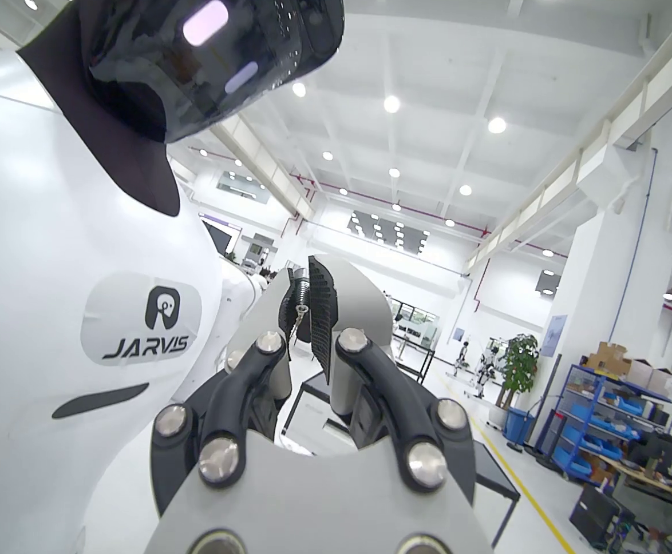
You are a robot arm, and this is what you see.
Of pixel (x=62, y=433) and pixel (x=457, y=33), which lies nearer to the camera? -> pixel (x=62, y=433)
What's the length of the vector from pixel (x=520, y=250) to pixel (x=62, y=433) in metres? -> 8.49
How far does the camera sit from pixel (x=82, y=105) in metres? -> 0.19
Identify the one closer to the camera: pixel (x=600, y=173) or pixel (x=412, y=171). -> pixel (x=600, y=173)
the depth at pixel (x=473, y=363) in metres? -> 6.64
